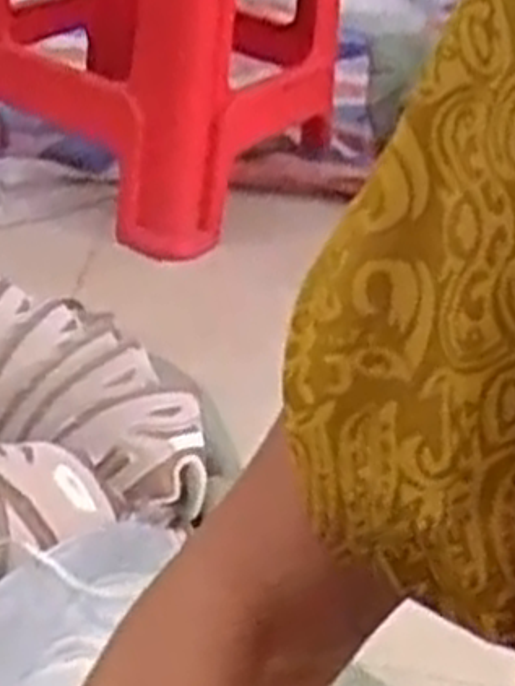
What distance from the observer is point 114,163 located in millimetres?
1572

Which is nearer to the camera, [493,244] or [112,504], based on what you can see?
[493,244]

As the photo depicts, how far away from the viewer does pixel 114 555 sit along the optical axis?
0.769m

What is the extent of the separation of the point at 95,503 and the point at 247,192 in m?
0.749

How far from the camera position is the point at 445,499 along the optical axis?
0.285 meters

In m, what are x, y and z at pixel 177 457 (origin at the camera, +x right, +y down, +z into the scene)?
(-0.058, 0.083, 0.897)

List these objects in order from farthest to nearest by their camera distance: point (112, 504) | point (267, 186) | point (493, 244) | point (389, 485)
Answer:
1. point (267, 186)
2. point (112, 504)
3. point (389, 485)
4. point (493, 244)

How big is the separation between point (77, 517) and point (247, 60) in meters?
0.898

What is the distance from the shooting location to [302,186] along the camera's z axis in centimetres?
162.7

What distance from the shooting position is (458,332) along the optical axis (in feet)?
0.898

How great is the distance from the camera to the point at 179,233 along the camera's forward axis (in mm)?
1429

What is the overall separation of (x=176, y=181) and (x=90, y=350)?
1.596 feet

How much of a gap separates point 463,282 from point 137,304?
1.136 metres

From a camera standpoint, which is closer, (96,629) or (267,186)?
(96,629)

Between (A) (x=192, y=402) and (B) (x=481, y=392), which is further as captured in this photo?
(A) (x=192, y=402)

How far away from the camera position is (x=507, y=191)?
0.260 m

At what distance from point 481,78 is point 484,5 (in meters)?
0.015

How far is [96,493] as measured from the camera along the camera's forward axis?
84.7 centimetres

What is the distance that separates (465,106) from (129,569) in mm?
550

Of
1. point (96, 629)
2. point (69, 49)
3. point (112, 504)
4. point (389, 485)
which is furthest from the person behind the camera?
point (69, 49)

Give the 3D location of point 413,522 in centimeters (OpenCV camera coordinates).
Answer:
(3.6, 4.2, 29.1)

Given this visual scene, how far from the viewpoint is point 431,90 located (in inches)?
10.99

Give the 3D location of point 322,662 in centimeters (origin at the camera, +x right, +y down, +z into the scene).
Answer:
(1.9, 9.1, 35.1)
